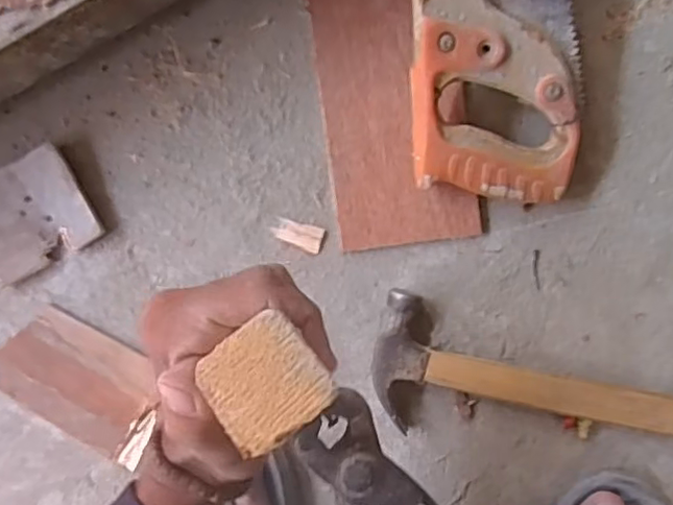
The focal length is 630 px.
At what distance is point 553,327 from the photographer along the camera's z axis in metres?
0.454

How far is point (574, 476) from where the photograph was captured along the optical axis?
449 millimetres

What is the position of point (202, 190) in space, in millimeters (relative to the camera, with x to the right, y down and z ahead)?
(-96, -43, 488)

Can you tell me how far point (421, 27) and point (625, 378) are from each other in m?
0.287

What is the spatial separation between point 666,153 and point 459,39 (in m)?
0.174

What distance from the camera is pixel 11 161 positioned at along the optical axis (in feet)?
1.646

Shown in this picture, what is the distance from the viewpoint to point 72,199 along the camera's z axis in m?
0.484

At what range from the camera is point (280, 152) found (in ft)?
1.575

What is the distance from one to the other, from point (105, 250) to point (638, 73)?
0.410 metres

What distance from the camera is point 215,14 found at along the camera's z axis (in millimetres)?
482

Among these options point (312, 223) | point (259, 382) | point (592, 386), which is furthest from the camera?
point (312, 223)

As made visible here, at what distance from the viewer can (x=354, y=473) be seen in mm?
209

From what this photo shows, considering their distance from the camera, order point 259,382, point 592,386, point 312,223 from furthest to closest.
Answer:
point 312,223 → point 592,386 → point 259,382

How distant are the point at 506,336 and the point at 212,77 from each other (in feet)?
0.939

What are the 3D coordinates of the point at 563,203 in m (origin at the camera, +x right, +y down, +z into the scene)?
(0.169, -0.035, 0.454)

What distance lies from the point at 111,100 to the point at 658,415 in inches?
18.12

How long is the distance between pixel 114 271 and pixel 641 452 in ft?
1.395

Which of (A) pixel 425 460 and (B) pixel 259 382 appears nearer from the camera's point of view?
(B) pixel 259 382

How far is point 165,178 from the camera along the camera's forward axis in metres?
0.490

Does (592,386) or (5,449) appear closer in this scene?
(592,386)

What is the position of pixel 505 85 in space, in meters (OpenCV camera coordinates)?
(0.112, -0.108, 0.416)

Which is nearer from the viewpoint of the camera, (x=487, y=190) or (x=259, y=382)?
(x=259, y=382)

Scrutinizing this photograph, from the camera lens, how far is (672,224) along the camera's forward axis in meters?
0.439
